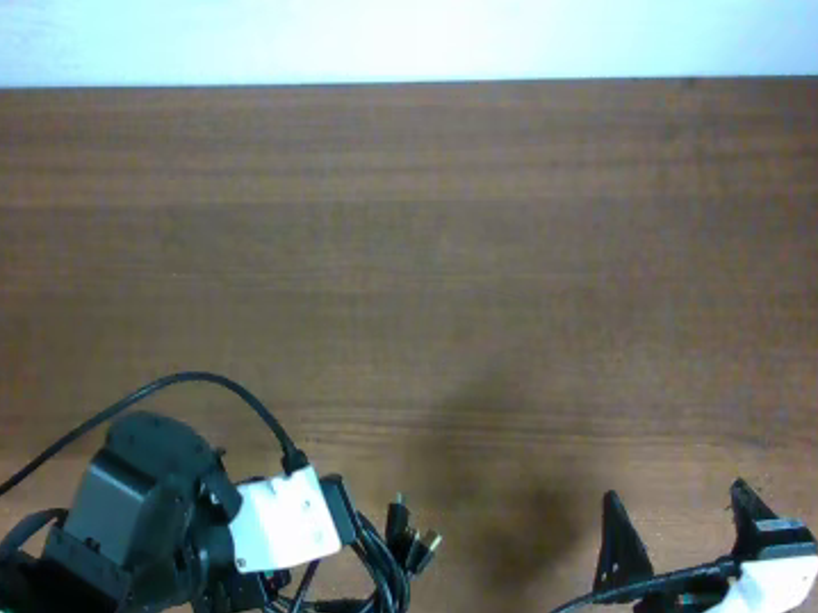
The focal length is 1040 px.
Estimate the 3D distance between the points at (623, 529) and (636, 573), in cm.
4.0
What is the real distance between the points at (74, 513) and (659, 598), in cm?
39.6
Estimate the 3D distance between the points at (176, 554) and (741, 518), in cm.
42.8
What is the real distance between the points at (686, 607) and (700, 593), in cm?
1.4
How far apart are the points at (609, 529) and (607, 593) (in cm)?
5.0
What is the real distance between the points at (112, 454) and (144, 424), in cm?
3.8
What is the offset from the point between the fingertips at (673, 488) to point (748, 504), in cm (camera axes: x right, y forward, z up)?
5.1, -0.9, -1.1
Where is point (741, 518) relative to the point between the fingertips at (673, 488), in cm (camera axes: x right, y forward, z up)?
5.2, 0.4, -2.2
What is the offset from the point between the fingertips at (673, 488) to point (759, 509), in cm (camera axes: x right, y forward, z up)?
5.5, -1.8, -1.3
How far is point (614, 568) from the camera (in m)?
0.74
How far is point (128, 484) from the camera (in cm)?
50.4
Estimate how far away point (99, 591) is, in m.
0.53
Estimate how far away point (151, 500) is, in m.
0.52
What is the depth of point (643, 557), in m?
0.70
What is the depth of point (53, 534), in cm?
53.2
